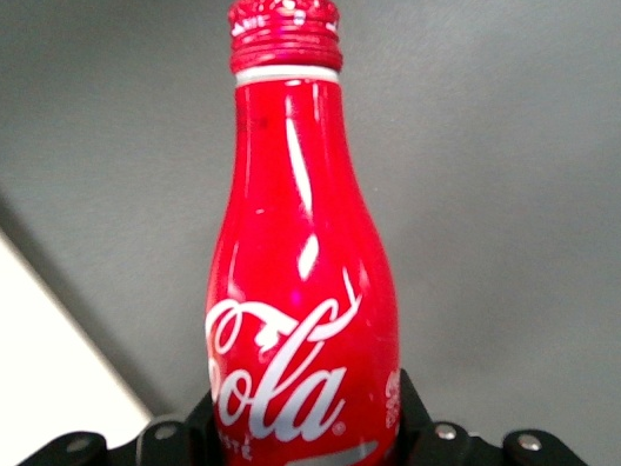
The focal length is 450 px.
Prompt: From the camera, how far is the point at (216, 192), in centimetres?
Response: 26.6 cm

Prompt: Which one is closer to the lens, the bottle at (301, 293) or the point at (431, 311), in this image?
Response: The bottle at (301, 293)

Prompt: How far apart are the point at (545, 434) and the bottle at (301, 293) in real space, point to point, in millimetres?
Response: 64 mm

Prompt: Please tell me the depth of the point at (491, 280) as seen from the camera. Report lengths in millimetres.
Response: 269 mm

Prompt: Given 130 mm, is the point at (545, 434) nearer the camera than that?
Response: Yep

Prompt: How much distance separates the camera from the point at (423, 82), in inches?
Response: 10.2 in

